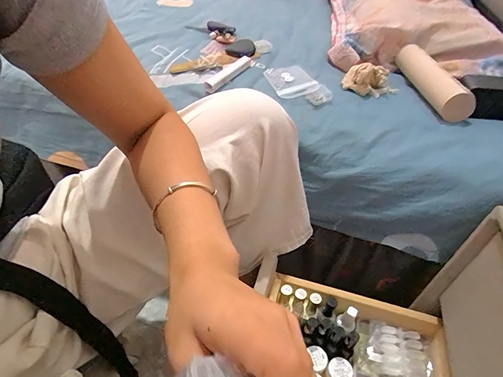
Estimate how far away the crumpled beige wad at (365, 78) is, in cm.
53.5
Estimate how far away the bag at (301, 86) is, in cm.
53.5
